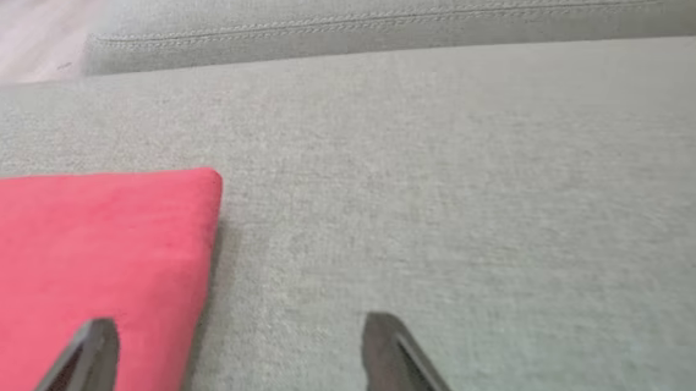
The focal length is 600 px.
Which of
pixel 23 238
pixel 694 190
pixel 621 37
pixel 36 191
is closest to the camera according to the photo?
pixel 23 238

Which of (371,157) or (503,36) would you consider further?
(503,36)

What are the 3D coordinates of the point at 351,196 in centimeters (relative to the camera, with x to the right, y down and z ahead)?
(0.1, 0.0, 22.6)

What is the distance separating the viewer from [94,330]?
0.094 metres

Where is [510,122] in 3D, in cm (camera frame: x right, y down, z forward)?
(6.5, -2.8, 27.0)

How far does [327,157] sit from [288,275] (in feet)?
0.235

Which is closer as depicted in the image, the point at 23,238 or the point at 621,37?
the point at 23,238

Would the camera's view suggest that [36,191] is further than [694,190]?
No

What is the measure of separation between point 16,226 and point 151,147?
101mm

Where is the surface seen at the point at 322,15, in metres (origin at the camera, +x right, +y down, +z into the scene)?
(-0.023, -0.145, 0.519)

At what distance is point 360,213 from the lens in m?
0.216

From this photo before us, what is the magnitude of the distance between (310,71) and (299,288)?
7.27 inches

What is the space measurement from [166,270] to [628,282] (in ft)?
0.435

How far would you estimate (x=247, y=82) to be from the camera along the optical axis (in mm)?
328

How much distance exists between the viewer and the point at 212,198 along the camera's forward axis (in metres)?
0.197

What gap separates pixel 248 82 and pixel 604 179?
0.179 meters

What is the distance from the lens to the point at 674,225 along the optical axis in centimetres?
21.1

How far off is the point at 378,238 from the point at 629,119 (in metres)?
0.128

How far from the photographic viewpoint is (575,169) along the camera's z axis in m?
0.239

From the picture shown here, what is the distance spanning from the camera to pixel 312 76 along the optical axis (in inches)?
13.15

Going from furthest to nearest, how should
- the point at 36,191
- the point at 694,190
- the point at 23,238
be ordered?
the point at 694,190 → the point at 36,191 → the point at 23,238

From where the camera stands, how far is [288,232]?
208 mm

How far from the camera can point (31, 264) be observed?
152 mm
